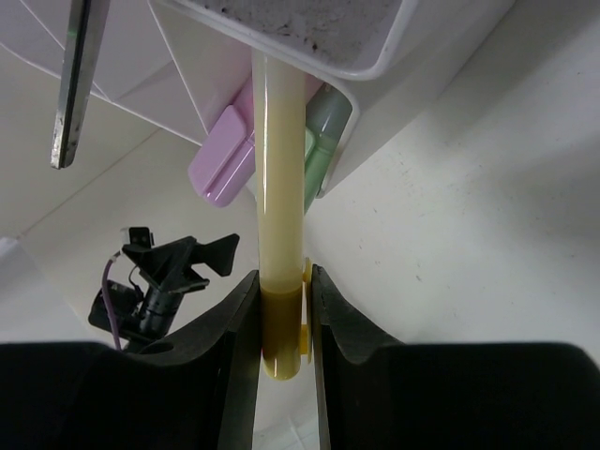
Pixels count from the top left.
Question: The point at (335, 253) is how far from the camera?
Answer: About 60.5 cm from the camera.

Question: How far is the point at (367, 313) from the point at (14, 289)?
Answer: ~89.8 cm

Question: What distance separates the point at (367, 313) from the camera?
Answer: Depth: 75.1 cm.

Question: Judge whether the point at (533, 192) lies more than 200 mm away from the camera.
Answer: No

